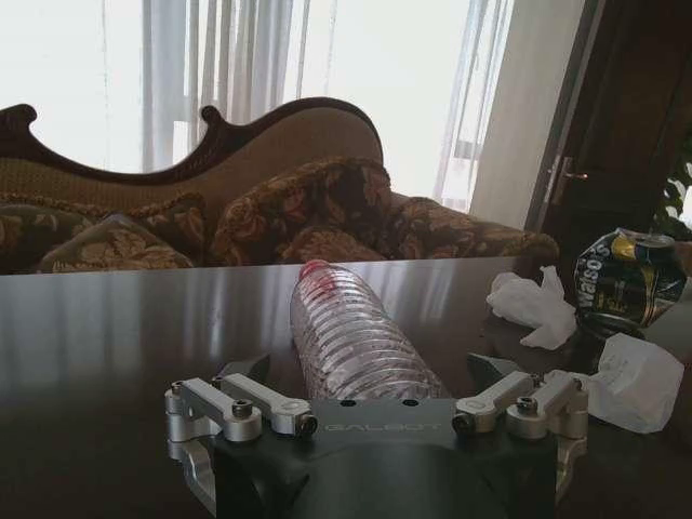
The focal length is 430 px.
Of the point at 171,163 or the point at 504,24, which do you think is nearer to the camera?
the point at 171,163

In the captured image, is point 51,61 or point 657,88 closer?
point 51,61

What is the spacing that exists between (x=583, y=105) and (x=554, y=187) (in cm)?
39.1

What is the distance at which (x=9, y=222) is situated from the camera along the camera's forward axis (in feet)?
3.624

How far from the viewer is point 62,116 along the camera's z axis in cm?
176.8

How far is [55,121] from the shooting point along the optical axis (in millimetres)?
1764

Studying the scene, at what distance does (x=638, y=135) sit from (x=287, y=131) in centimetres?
178.4

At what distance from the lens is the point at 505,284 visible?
1.445 ft

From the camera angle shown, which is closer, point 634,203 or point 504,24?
point 634,203

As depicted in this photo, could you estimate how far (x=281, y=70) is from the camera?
2.217 metres

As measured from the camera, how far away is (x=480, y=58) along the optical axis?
287.7 cm

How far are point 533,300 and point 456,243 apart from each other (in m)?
1.055

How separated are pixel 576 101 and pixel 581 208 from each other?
0.533 metres

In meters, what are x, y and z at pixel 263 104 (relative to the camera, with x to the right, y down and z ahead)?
(-0.443, -0.831, 2.211)

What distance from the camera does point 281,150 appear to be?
1.662 meters

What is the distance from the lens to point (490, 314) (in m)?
0.456

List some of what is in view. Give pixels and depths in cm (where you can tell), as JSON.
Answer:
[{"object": "bottle", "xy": [351, 341]}, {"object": "can", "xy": [630, 279], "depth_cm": 44.9}]

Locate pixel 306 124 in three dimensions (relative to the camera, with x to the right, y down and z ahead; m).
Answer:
(-0.167, -0.557, 1.702)
